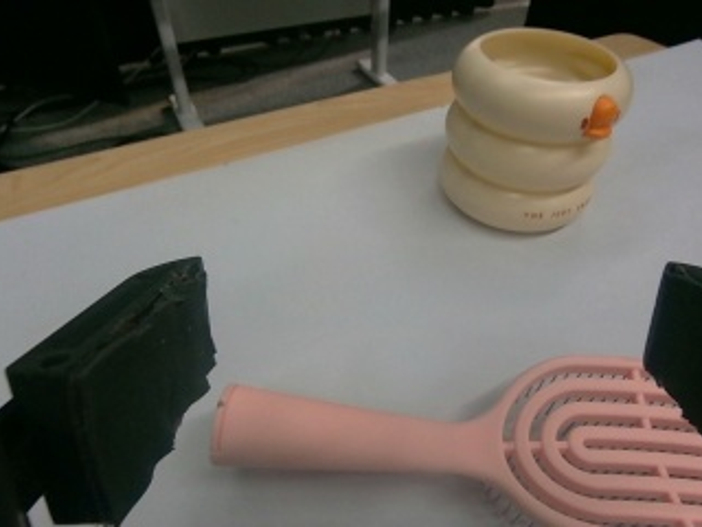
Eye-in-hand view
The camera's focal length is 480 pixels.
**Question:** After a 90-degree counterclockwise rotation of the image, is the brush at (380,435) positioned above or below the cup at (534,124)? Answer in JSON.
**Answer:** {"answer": "below"}

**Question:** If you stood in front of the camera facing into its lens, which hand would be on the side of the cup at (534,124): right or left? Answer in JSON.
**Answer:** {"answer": "left"}

